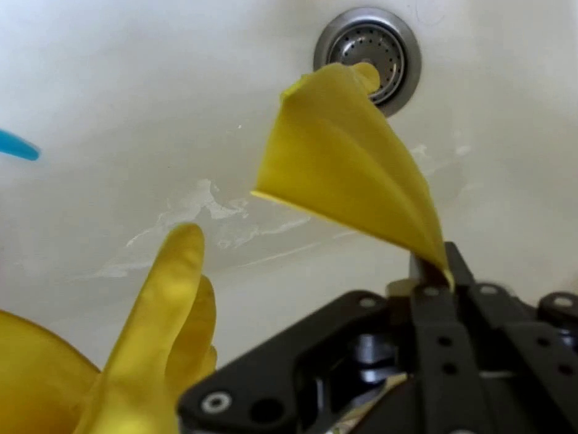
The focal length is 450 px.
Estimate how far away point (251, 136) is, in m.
0.476
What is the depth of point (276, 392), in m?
0.089
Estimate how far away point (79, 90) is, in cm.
44.2
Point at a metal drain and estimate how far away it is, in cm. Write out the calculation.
Position in the image: (366, 36)
Opposite edges: (328, 24), (417, 83)
Span in the image = √((417 − 328)² + (83 − 24)²) = 107 px
Physical span ≈ 10.8 cm
Distance from the camera = focal length × physical span / span in the image = 450 × 10.8 / 107 = 45.4 cm
